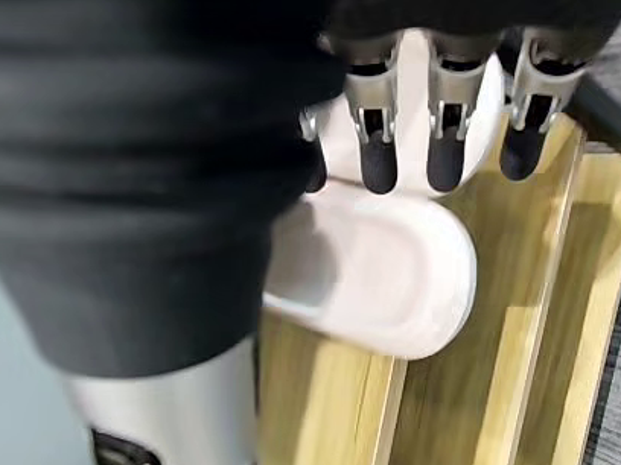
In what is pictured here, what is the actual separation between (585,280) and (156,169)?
0.61 meters

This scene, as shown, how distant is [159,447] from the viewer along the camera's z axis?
62mm

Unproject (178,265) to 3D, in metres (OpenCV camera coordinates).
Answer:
(-0.014, 0.004, 0.053)

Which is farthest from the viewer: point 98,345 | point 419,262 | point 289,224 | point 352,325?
point 289,224

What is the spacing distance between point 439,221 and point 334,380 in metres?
0.16

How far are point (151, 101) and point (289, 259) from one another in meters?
0.31

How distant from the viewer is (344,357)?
359mm

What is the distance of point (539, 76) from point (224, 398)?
0.11 m

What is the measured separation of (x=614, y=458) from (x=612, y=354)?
13.7 centimetres

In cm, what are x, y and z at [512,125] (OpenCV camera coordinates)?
(6.5, -3.4, 15.3)

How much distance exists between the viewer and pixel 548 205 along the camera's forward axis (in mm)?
423

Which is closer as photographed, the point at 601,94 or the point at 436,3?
the point at 436,3

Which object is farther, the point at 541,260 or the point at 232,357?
the point at 541,260

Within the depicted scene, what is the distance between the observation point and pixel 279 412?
413 millimetres

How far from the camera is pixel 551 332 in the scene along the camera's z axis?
56.6cm

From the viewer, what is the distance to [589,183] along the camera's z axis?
1.824ft

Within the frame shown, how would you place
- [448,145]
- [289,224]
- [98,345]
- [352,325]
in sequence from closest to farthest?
[98,345] < [448,145] < [352,325] < [289,224]

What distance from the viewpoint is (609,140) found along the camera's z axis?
430mm

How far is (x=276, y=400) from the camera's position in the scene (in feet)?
1.38

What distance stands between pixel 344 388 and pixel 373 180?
21.9 centimetres

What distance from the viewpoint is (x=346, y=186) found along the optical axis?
1.098ft

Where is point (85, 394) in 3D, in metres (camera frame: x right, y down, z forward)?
(-0.027, 0.020, 0.060)

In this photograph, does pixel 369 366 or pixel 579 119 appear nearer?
pixel 369 366
